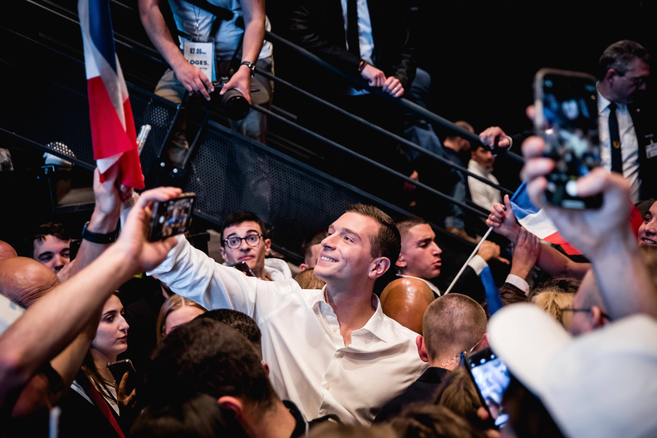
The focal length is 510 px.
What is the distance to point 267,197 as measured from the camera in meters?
3.72

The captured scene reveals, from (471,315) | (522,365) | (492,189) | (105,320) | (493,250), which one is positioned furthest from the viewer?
(492,189)

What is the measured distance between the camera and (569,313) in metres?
1.31

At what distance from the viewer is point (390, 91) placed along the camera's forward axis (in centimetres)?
355

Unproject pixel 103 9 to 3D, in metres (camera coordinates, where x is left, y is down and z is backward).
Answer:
(0.76, -0.70, -1.71)

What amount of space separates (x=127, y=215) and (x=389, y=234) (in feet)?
4.48

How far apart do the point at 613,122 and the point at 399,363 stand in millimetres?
2460

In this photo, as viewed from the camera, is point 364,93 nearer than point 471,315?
No

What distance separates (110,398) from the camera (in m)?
2.34

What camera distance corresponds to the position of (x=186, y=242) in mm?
2211

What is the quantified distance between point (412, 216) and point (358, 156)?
591mm

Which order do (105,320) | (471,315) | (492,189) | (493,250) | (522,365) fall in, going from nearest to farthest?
(522,365) → (471,315) → (105,320) → (493,250) → (492,189)

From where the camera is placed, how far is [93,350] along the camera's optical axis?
2541 mm

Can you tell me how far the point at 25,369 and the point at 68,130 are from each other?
2678 millimetres

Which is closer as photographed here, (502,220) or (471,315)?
(471,315)

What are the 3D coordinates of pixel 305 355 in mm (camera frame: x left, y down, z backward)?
(106, 628, -2340)

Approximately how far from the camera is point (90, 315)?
1.32 m

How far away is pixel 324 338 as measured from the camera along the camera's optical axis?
238 centimetres

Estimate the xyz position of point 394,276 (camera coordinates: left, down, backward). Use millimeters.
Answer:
(-490, 427, -3781)

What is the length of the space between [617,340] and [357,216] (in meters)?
1.77

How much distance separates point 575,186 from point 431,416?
2.20 feet

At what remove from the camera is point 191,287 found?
224cm

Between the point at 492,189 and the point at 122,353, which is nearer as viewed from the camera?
the point at 122,353
